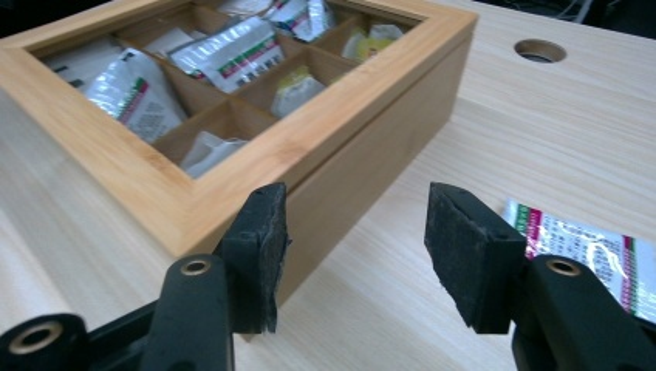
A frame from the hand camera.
The loose tea packet at pixel (x=591, y=251) or the spot at pixel (x=310, y=127), which one's closer? Answer in JSON.
Answer:
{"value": "spot at pixel (x=310, y=127)"}
What's the 3D distance the loose tea packet at pixel (x=591, y=251) to the spot at pixel (x=294, y=56) (inches)? Answer in JSON.
Answer:
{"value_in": 8.5}
What's the camera's distance to the spot at pixel (x=370, y=25) (inches)? Answer in JSON.
Answer:
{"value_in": 10.1}
What is the depth value of the spot at pixel (x=580, y=101) (inches)? Answer in JSON.
Answer:
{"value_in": 11.4}
Let me know the depth of the spot at pixel (x=294, y=56). Give it in inches. Answer in JSON.
Answer:
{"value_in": 8.6}
Need the closer of the spot at pixel (x=345, y=45) and the spot at pixel (x=37, y=87) to the camera. Answer in JSON.
Answer:
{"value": "spot at pixel (x=37, y=87)"}
Distance, the spot at pixel (x=37, y=87) to the spot at pixel (x=580, y=101) (inches)? Answer in JSON.
Answer:
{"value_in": 15.5}
